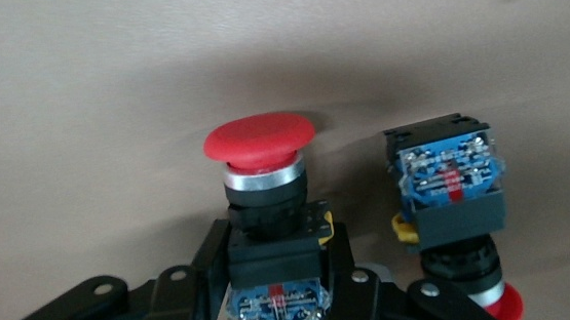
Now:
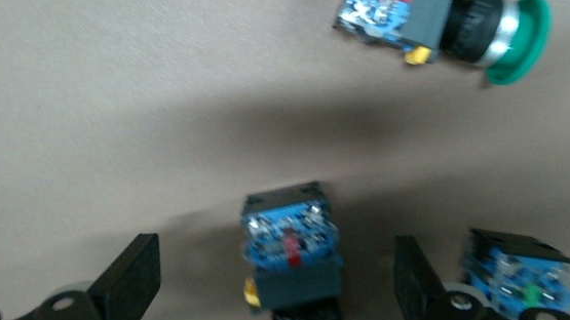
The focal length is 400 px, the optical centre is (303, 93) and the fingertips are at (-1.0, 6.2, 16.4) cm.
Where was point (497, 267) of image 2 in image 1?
out of view
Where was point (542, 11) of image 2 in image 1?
out of view
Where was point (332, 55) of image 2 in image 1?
out of view
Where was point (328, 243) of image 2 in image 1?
[493, 174]
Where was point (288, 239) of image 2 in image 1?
[450, 172]
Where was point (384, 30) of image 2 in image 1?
out of view
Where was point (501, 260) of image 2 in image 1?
out of view
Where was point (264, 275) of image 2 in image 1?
[423, 210]
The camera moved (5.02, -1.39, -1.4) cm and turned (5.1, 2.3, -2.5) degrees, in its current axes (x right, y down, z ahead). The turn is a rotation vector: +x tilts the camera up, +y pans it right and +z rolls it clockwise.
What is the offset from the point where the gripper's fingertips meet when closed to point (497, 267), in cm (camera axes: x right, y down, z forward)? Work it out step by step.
Match in image 1: out of view, so can't triangulate
Depth by eye ≈ 16.5 cm
Right of the camera ≈ 8.1 cm
Down from the camera ≈ 7.3 cm
Offset = (right, down, depth) - fingertips = (8.1, 7.3, 16.5) - (-1.0, 6.2, 16.4) = (9.1, 1.1, 0.1) cm
Would the fingertips close on that exact spot? no
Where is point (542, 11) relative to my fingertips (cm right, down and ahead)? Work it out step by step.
Match in image 1: out of view, so can't triangulate
Depth by eye ≈ 15.1 cm
Right of the camera ≈ 9.2 cm
Down from the camera ≈ -3.1 cm
Offset = (right, down, depth) - fingertips = (9.2, -3.1, 15.1) - (-1.0, 6.2, 16.4) = (10.2, -9.3, -1.3) cm
Would the fingertips close on that exact spot? no
